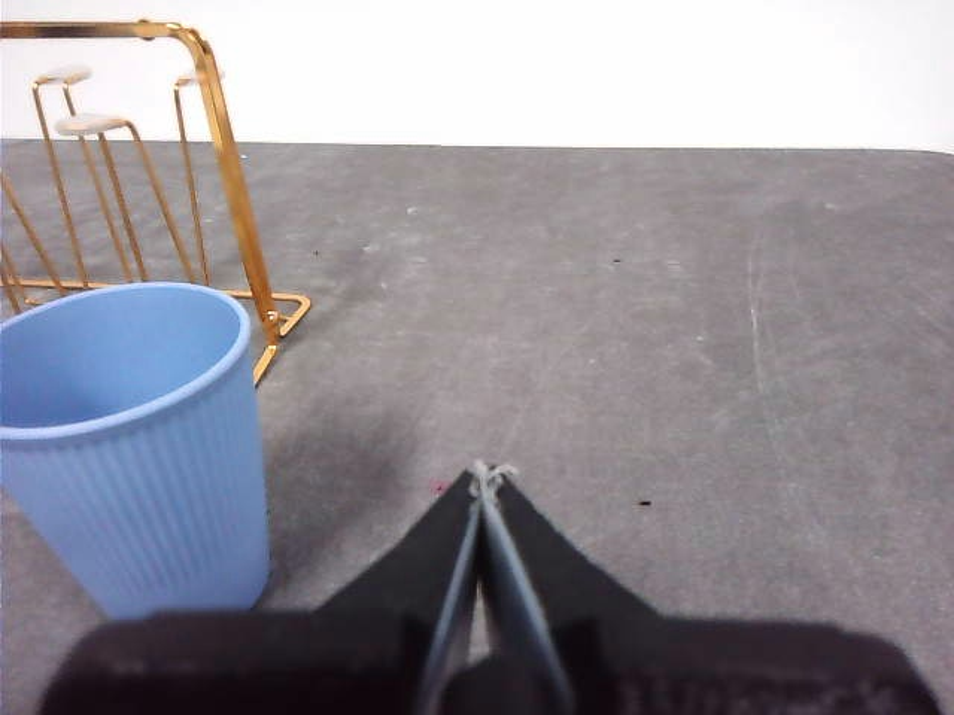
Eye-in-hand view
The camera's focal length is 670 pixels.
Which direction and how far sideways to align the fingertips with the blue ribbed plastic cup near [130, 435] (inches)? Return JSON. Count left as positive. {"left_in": 3.7}
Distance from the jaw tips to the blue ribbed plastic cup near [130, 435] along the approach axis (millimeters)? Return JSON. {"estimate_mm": 51}
